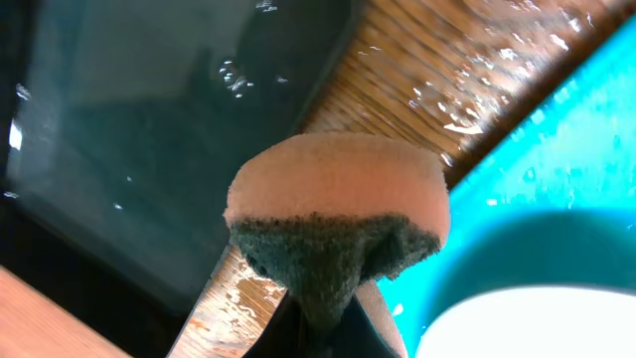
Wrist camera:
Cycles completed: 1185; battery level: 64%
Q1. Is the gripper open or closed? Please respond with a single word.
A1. Closed

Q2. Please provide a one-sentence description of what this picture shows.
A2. A folded orange and dark green sponge-like item is held above a wet wooden surface, with a dark, flat object on the left and a blue area and a rounded white object on the right.

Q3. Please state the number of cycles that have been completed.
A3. 1185 cycles

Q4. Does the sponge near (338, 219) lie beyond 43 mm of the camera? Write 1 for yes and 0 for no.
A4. 1

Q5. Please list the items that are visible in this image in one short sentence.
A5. An orange and dark green sponge-like item, a dark flat object, a wet wooden surface, a blue area and a rounded white object are visible.

